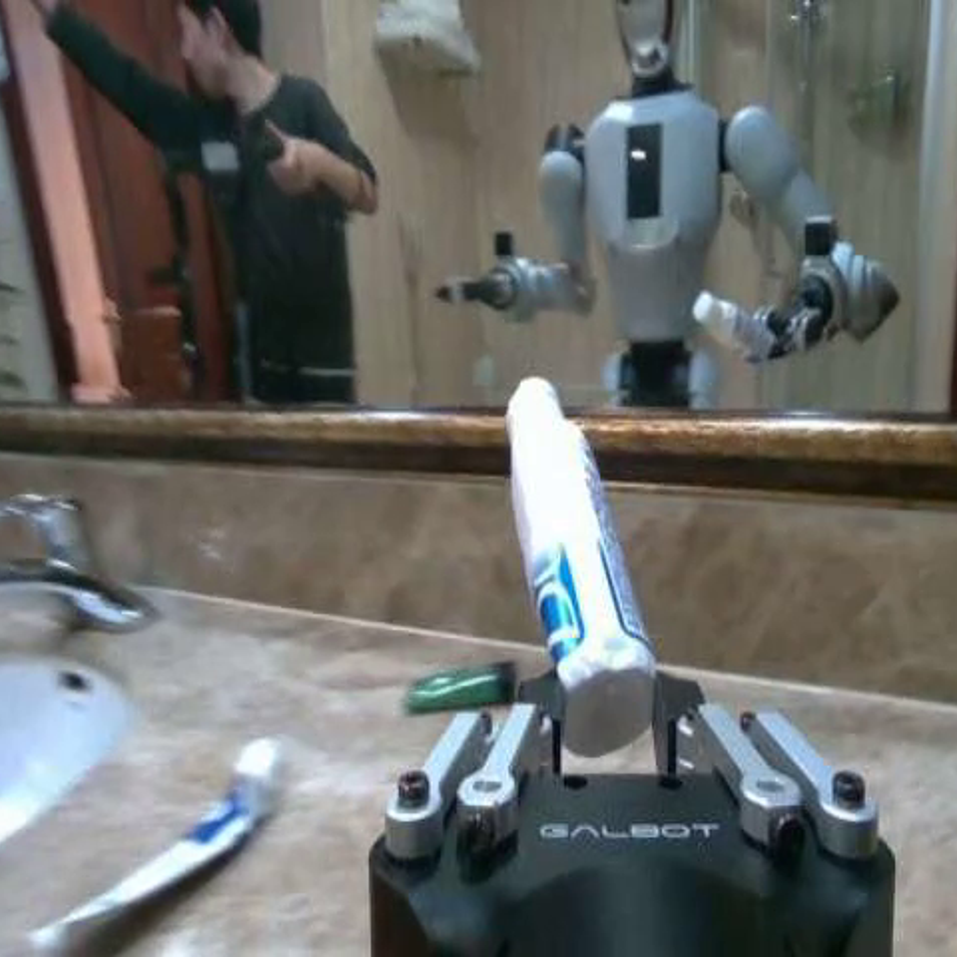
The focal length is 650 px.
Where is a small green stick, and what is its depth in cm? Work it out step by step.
Pixel: (459, 690)
Edges: (405, 698), (516, 682)
Size in the image = √((516 − 405)² + (698 − 682)²) = 112 px
Actual size ≈ 9.8 cm
Distance = focal length × actual size / size in the image = 650 × 9.8 / 112 = 56.9 cm
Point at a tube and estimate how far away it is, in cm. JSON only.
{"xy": [573, 581], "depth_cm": 21.7}
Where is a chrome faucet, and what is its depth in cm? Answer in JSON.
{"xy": [40, 567], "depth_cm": 68.7}
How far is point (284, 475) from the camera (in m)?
0.709
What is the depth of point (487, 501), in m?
0.630
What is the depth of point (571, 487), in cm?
25.0
